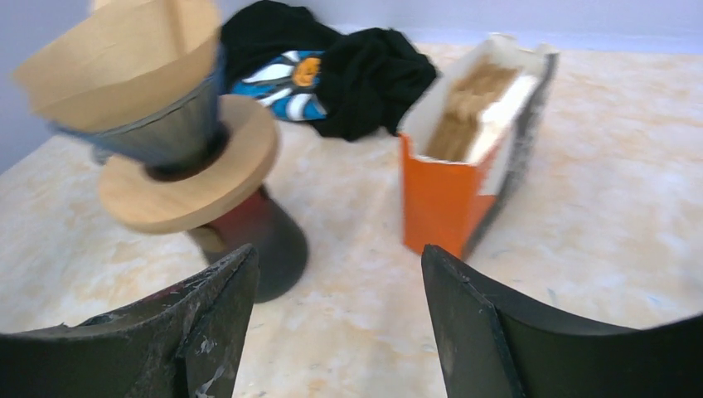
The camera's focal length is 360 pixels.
The TCP must translate sideways to align with the brown coffee filter at (123, 65), by 13 centimeters to the left.
The separation between the fingertips and the round wooden collar measures 12 centimeters.
From the end effector fingertips to the box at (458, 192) it is 10 centimeters.
The forward distance from the fingertips along the gripper's pointing direction to the brown coffee filter at (123, 65) is 11 centimeters.
